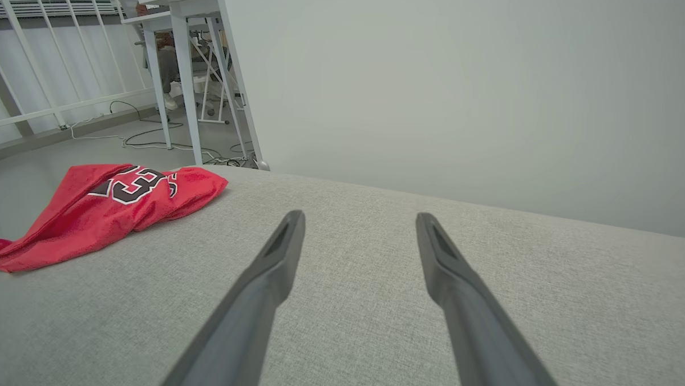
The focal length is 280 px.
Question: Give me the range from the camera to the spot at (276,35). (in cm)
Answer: Estimated at 67.7 centimetres.

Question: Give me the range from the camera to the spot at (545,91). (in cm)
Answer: Estimated at 46.0 centimetres.

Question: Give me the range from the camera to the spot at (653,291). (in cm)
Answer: Estimated at 24.5 centimetres.

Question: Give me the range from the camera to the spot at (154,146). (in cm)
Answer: Estimated at 198.3 centimetres.

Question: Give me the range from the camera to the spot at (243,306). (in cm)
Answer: Estimated at 7.0 centimetres.

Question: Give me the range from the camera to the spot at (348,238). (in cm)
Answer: Estimated at 34.2 centimetres.

